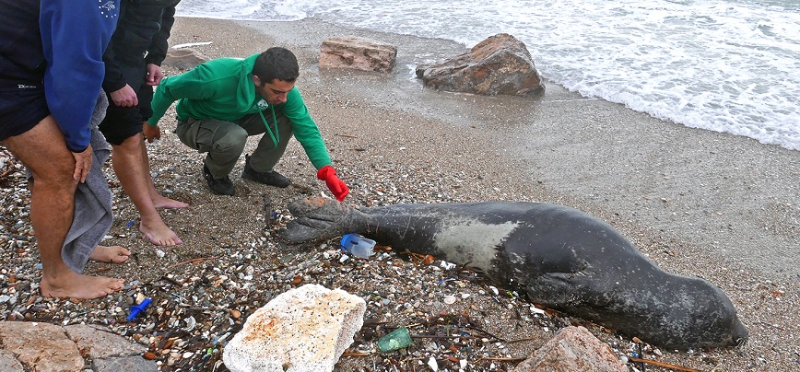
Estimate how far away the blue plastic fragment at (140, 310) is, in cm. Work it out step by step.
Edges: (126, 320), (150, 298)
True size ≈ 16.3 cm
Size in the image = √((150 − 126)² + (320 − 298)²) = 33 px
Focal length ≈ 570 px
Distance = focal length × true size ÷ size in the image = 570 × 16.3 ÷ 33 = 281.5 cm
